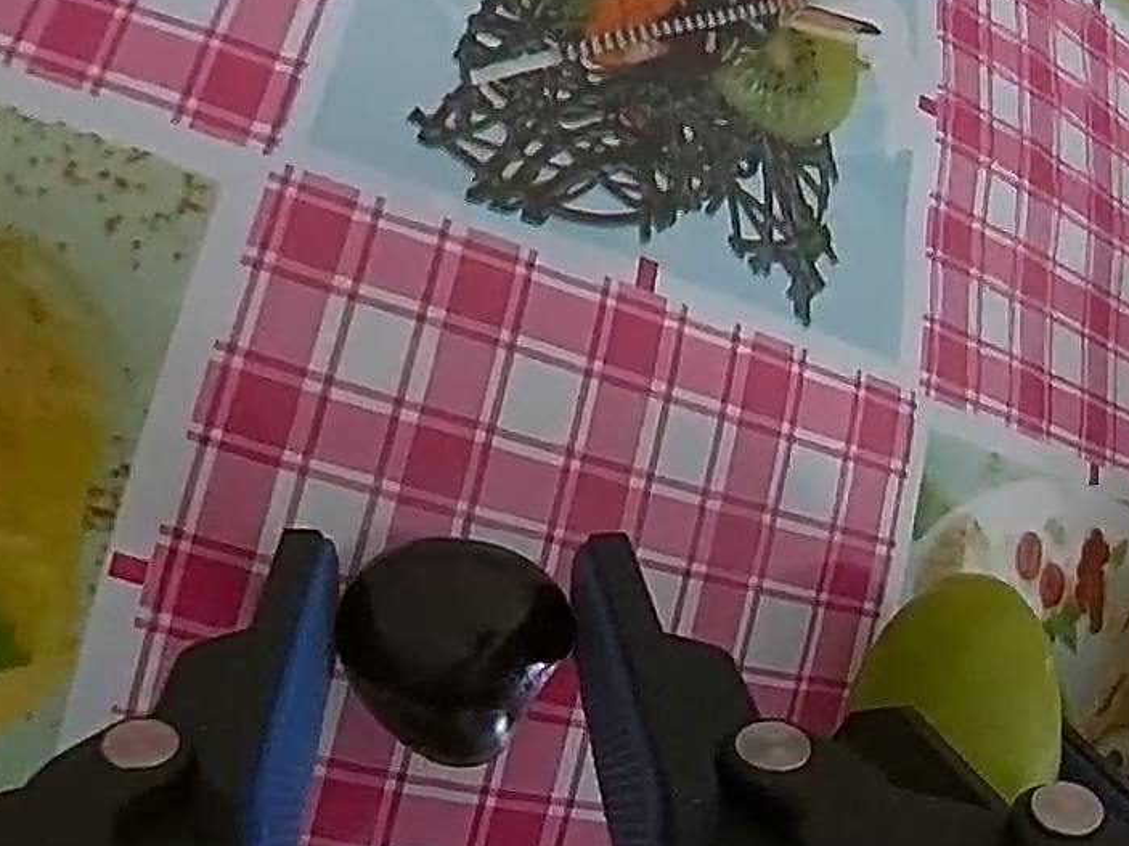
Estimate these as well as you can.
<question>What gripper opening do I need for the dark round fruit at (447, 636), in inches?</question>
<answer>1.1 inches wide.</answer>
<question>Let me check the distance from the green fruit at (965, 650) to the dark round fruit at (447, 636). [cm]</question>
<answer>7.9 centimetres</answer>
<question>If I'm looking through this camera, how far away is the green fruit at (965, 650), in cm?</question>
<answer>Estimated at 12.7 centimetres.</answer>
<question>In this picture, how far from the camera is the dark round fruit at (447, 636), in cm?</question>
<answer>11.6 centimetres, roughly.</answer>
